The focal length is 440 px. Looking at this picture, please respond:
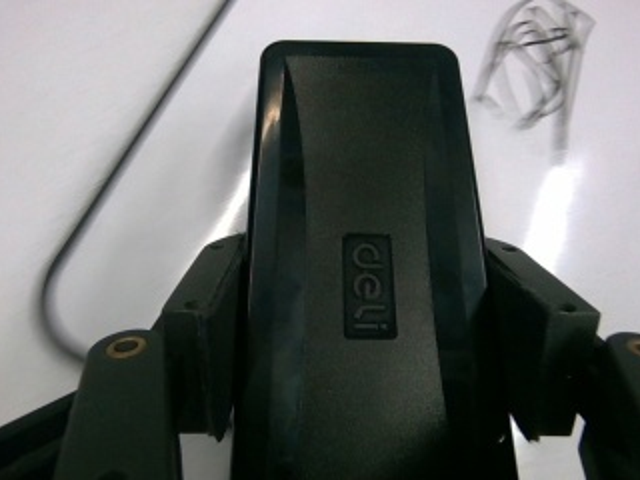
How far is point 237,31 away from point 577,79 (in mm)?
116

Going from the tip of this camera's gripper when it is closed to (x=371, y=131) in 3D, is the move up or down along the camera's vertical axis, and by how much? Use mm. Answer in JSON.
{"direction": "up", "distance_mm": 30}

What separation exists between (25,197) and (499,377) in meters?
0.14

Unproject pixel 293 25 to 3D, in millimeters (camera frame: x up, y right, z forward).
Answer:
(75, -9, 151)

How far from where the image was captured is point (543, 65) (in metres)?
0.14

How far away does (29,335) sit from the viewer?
11.4cm

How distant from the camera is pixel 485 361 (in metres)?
0.07

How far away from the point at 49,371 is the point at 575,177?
15.6 centimetres

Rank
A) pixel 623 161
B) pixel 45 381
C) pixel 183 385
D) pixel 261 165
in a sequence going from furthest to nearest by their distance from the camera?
pixel 623 161
pixel 45 381
pixel 261 165
pixel 183 385

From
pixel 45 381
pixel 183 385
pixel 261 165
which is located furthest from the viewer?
pixel 45 381

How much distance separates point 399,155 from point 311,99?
0.02 meters

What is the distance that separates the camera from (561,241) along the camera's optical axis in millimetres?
122

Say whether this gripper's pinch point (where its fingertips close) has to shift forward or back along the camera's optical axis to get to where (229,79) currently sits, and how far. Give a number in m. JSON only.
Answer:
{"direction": "forward", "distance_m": 0.029}

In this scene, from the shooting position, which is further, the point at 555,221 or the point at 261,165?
the point at 555,221

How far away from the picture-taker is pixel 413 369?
0.07m

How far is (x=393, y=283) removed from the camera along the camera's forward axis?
79 millimetres

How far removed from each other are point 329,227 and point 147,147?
0.258 ft

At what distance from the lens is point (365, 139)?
9.0 cm

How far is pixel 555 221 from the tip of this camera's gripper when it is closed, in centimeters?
6.0

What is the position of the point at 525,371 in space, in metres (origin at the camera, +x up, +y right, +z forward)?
(-0.021, 0.032, 0.068)

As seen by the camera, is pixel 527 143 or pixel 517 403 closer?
pixel 517 403

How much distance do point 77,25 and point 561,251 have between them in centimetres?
17.7

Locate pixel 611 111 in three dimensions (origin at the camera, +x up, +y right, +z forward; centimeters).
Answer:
(4.1, 9.3, 13.8)

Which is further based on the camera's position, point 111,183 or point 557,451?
point 111,183

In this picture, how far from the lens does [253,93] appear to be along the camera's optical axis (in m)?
0.14

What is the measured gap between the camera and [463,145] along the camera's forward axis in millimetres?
90

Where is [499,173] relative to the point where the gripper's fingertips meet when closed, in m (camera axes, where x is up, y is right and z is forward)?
(0.028, 0.044, 0.016)
